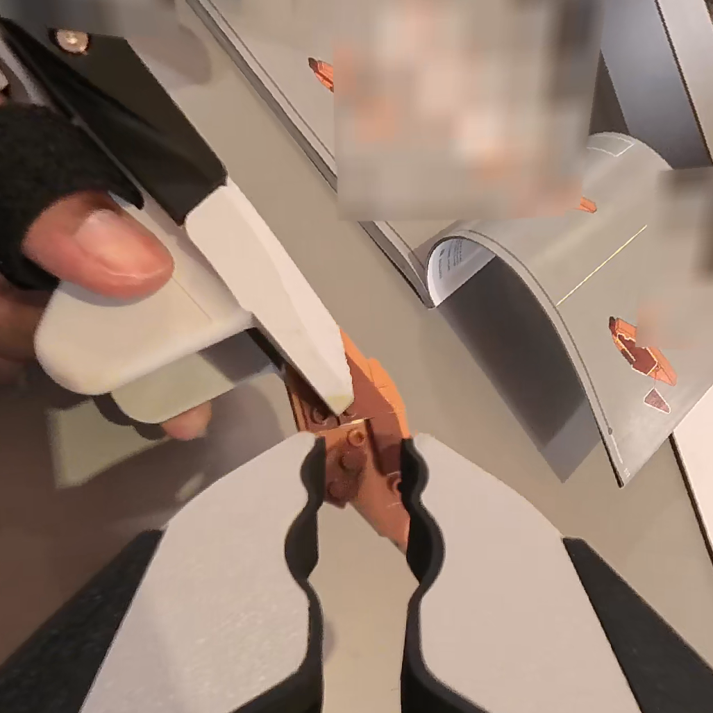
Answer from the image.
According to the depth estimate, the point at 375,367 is 15.7 cm from the camera.
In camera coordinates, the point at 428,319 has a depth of 29.2 cm.
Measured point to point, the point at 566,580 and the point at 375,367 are 8.6 cm apart.
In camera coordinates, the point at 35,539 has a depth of 18.8 cm.
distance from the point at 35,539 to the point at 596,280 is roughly 24.9 cm
